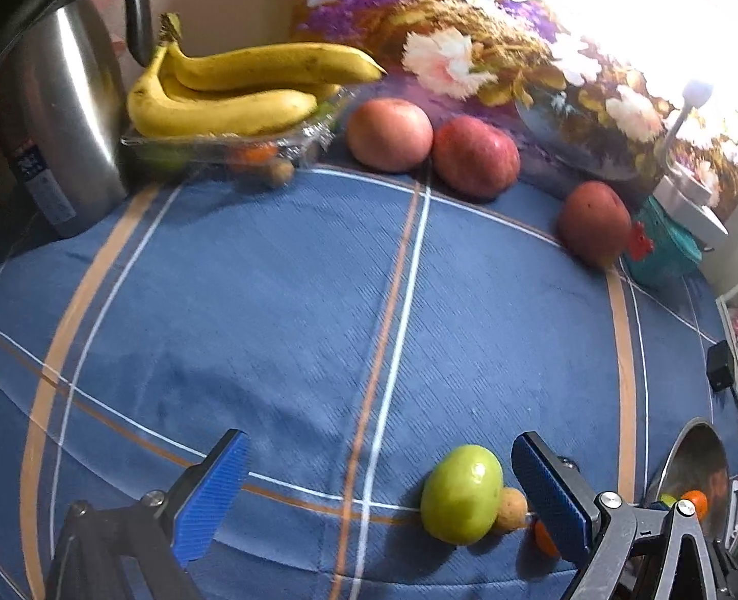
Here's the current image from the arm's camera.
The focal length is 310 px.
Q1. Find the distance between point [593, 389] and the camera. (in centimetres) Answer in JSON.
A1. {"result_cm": 18.2}

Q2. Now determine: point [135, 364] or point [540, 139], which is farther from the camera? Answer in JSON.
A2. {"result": "point [540, 139]"}

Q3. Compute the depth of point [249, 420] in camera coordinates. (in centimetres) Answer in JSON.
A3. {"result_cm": 14.5}

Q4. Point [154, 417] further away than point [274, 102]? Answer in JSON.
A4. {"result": false}

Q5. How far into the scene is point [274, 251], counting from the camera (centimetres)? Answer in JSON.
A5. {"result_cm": 19.8}

